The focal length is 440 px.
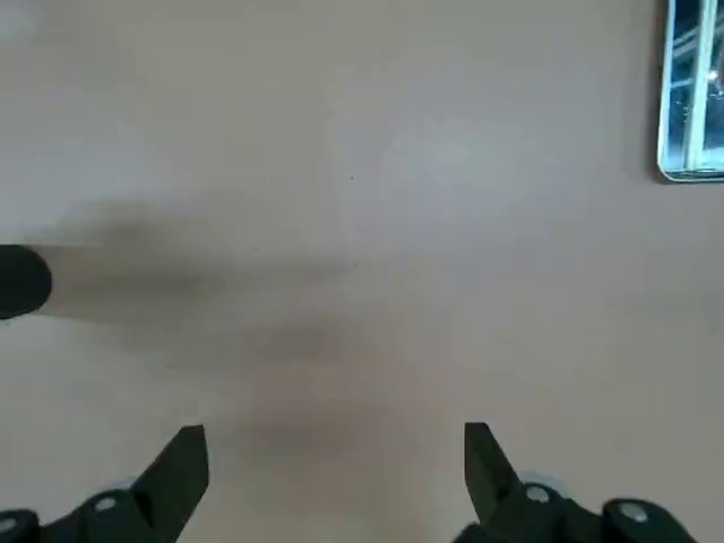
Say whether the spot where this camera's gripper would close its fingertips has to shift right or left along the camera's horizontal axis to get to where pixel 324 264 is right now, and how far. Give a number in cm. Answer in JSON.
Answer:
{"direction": "left", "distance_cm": 4.2}

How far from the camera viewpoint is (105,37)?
0.544m

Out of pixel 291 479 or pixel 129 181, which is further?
pixel 291 479

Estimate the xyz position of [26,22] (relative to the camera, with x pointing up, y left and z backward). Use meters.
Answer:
(0.314, 0.420, -0.545)

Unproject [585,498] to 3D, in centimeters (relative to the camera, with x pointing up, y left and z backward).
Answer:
(-30.9, -30.5, -59.7)

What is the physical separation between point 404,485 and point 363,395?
0.467 feet

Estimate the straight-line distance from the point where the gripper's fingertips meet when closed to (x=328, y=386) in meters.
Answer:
0.447

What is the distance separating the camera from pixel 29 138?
22.17 inches

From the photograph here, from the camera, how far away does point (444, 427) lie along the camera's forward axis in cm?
59.1

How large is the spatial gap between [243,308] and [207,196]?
15.3 cm

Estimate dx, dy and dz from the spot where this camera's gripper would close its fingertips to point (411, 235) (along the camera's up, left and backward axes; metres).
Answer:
(0.103, -0.069, -0.405)

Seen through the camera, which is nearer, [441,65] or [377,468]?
[441,65]

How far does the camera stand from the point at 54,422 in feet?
2.006

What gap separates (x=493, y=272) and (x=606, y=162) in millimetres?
193

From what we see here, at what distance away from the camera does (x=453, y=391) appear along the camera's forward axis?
0.584 meters

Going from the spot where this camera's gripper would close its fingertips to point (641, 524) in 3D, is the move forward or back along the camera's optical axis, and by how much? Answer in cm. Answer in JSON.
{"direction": "back", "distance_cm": 6.9}

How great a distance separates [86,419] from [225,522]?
24.4 cm

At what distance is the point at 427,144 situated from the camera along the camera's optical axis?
1.791 ft

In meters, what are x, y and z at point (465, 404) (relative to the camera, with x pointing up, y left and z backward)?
(-0.176, -0.137, -0.586)

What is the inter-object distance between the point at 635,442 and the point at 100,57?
0.859m

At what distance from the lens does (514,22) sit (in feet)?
1.719

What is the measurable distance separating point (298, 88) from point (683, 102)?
0.469m

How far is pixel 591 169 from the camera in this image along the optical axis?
54.2 centimetres

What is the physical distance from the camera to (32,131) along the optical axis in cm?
56.2

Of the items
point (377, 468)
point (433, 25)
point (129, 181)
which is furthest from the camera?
point (377, 468)

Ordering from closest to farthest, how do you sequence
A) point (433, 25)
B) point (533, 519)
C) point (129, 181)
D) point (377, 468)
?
1. point (533, 519)
2. point (433, 25)
3. point (129, 181)
4. point (377, 468)
